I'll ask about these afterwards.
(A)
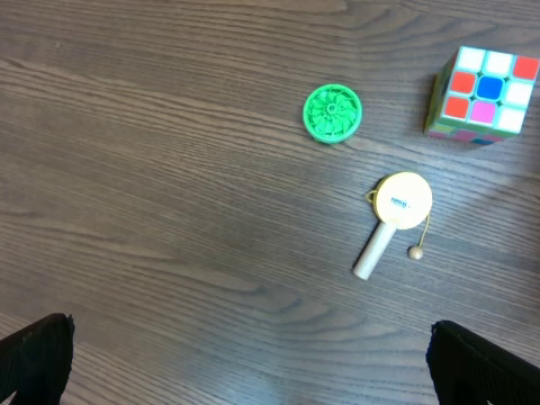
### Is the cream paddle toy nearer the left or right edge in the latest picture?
right

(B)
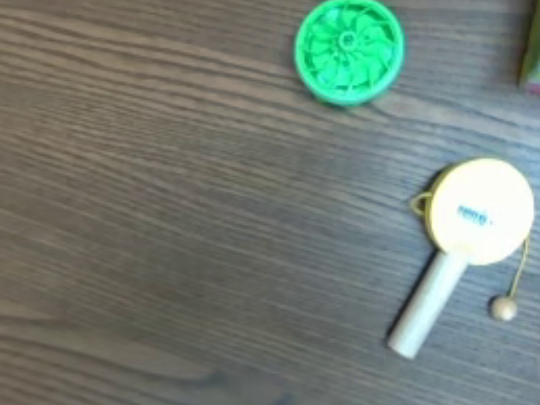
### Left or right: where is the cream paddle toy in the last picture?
right

